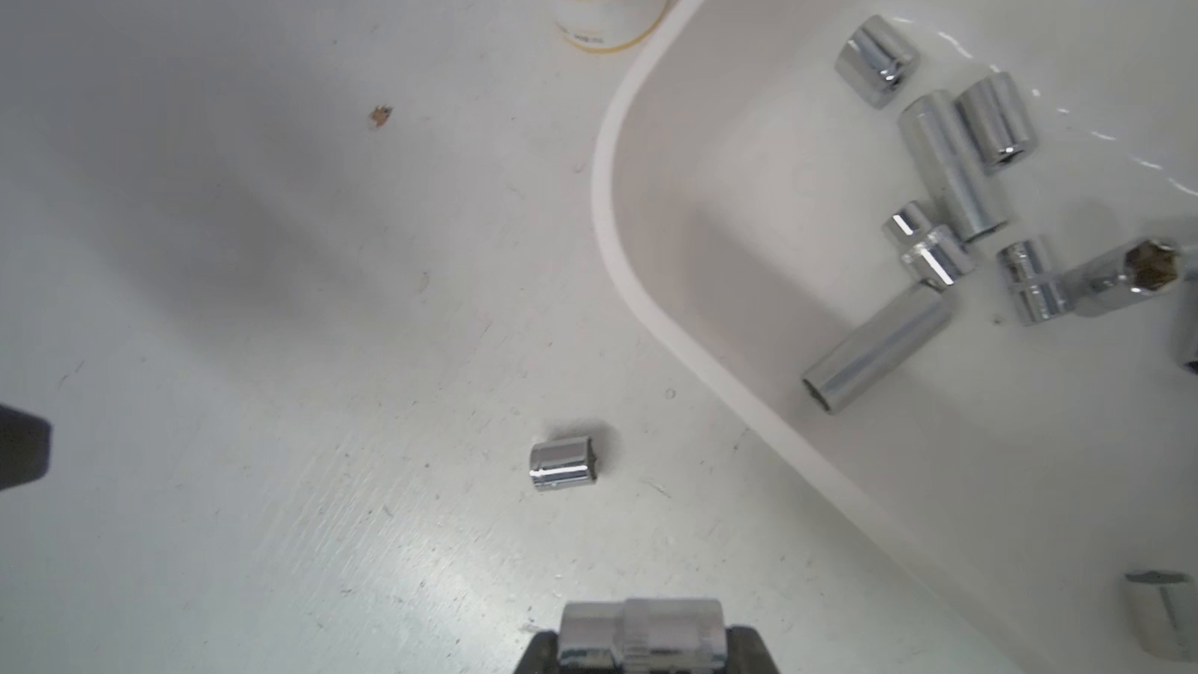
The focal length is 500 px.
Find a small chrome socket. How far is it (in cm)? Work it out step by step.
Pixel: (878, 59)
Opposite edges: (850, 37), (902, 85)
Size in the image = √((902 − 850)² + (85 − 37)²) = 71 px
Real size ≈ 2.5 cm
Depth = focal length × real size ÷ size in the image = 500 × 2.5 ÷ 71 = 17.6 cm
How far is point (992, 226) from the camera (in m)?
0.169
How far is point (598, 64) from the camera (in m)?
0.206
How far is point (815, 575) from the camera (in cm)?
17.0
